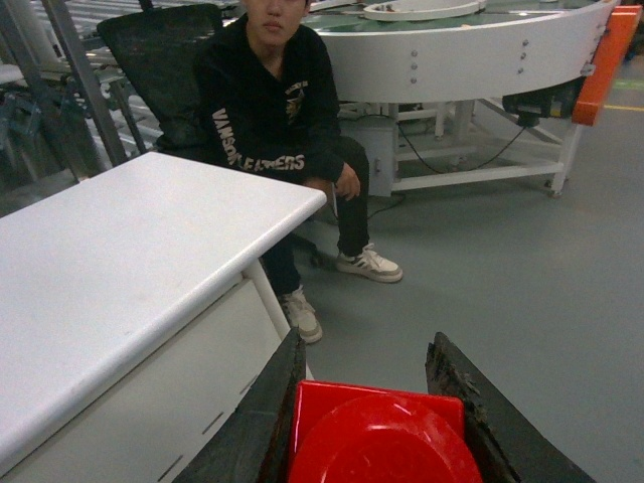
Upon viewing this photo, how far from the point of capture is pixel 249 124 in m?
1.18

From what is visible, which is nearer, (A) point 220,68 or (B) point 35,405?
(B) point 35,405

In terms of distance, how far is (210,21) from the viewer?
1.56 metres

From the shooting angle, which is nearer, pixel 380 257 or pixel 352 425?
pixel 352 425

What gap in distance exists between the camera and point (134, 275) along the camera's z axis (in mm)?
528

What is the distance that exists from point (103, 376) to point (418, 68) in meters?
1.36

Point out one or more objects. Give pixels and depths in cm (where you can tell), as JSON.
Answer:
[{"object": "red block", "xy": [377, 434], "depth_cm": 6.6}, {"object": "white table", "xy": [122, 243]}]

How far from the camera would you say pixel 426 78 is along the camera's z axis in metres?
1.42

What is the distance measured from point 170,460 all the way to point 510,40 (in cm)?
153.5

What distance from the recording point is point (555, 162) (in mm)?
1920

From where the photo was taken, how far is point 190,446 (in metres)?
0.66

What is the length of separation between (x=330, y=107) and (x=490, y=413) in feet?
4.43

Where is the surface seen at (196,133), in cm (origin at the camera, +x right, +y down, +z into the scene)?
(-43.6, -39.6, 133.4)

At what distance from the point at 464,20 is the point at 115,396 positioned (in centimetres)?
188.6

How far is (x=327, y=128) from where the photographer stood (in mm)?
1309

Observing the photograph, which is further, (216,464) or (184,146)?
(184,146)

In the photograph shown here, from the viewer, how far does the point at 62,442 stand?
0.50 meters

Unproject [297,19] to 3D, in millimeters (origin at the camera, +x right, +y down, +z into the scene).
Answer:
(-80, -606, 1040)
